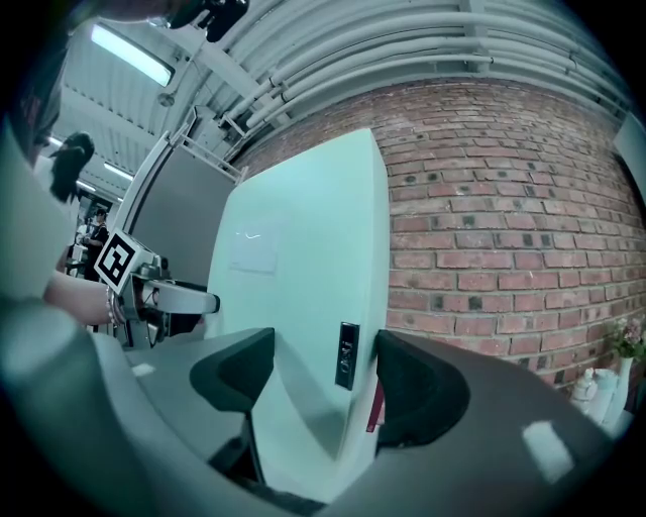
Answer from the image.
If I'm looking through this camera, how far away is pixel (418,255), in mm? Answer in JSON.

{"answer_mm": 400}

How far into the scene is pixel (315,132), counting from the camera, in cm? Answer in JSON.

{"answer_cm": 86.6}

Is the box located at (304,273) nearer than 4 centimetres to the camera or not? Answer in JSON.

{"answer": false}

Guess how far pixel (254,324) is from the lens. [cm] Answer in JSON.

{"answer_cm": 10.4}

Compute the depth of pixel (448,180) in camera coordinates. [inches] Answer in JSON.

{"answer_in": 15.5}

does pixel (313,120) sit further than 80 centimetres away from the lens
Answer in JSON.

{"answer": true}

